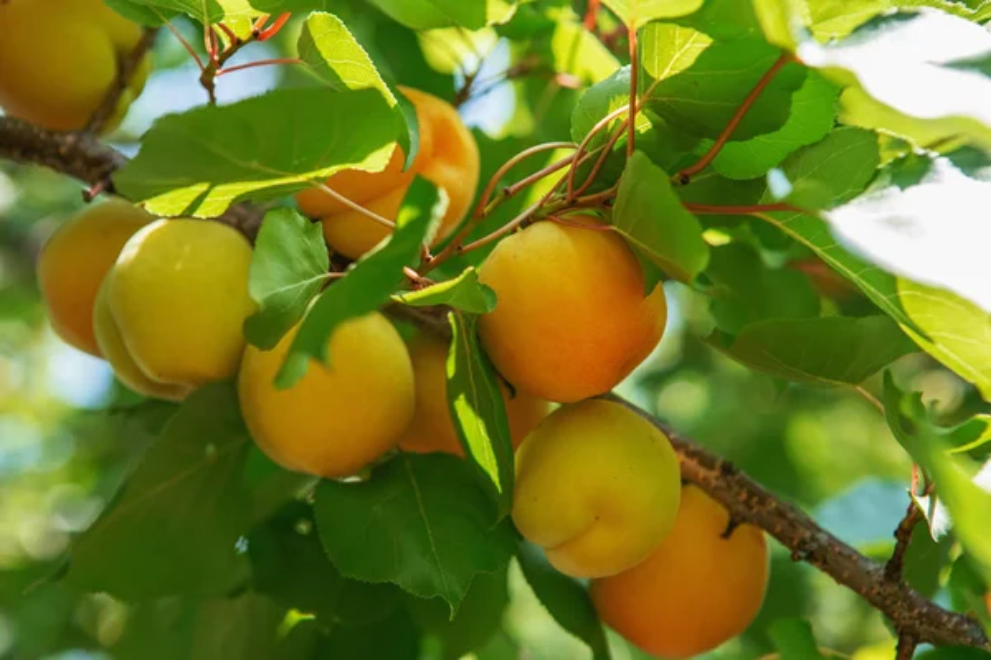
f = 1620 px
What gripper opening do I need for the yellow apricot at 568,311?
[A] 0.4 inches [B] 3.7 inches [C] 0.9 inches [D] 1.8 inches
[D] 1.8 inches
